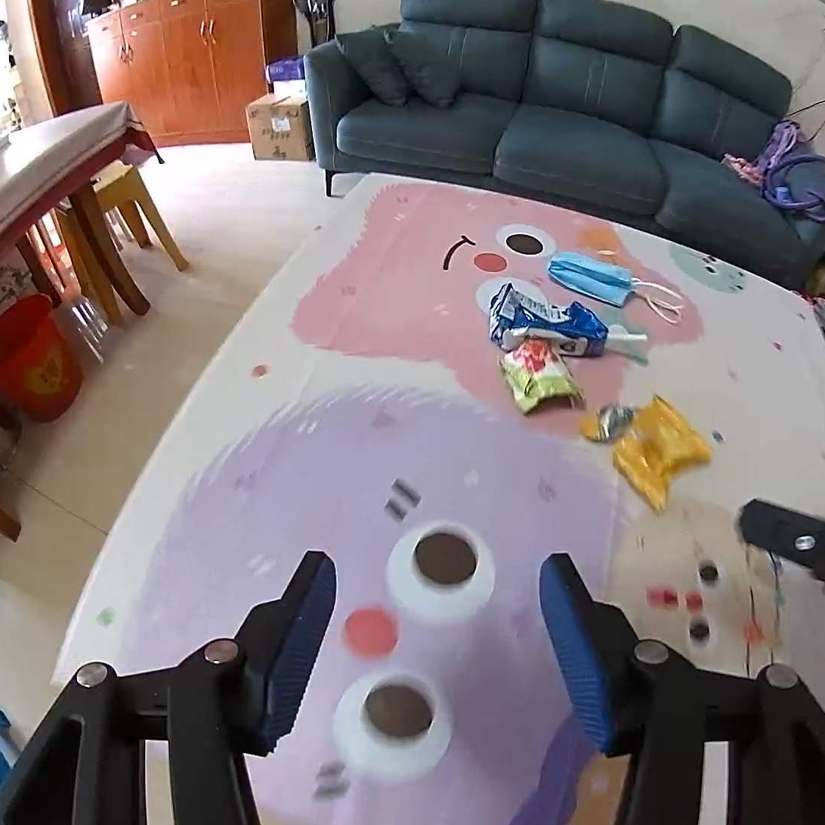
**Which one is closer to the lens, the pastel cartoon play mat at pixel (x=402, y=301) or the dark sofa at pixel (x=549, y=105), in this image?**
the pastel cartoon play mat

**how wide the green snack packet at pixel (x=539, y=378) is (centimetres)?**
5.3 cm

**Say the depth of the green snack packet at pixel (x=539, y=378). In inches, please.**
15.0 in

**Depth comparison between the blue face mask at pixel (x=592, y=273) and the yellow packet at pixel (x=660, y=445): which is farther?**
the blue face mask

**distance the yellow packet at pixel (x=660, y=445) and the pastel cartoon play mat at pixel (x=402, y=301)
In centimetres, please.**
28.6 cm

